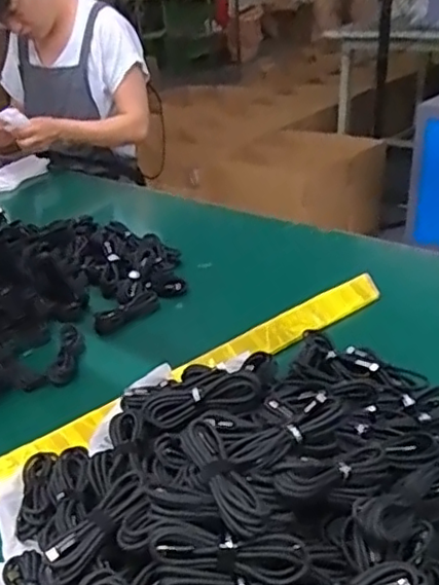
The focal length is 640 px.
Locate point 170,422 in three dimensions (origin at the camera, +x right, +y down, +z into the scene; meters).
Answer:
(-0.047, 0.123, 0.592)

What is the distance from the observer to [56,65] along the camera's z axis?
1.688 m

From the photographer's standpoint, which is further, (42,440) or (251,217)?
(251,217)

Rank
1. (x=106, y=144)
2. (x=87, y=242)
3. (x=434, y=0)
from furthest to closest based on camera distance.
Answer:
1. (x=434, y=0)
2. (x=106, y=144)
3. (x=87, y=242)

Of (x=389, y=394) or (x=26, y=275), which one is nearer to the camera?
(x=389, y=394)

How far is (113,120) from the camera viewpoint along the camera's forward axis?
5.496 feet

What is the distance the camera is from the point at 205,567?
427 millimetres

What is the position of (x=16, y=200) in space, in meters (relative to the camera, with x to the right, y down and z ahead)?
(-0.506, -0.224, 1.581)

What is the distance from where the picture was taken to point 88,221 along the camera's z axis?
3.916 ft

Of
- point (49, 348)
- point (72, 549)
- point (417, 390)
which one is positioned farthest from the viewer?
point (49, 348)

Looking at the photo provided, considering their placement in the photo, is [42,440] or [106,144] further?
[106,144]

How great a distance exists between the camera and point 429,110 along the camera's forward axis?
2.450m

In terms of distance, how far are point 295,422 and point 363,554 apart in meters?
0.116

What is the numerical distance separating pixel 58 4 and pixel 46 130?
38.0cm

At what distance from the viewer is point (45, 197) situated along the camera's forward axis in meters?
1.631

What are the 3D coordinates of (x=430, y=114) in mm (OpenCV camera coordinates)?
(727, -609, 2445)

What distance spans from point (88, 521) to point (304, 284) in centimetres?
68.8

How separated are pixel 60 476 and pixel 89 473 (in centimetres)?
3.1

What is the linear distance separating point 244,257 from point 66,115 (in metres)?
0.809

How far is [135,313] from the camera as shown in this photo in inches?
37.65

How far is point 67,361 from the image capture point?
805mm

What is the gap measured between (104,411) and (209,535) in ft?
0.920

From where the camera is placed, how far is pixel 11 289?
3.005 feet
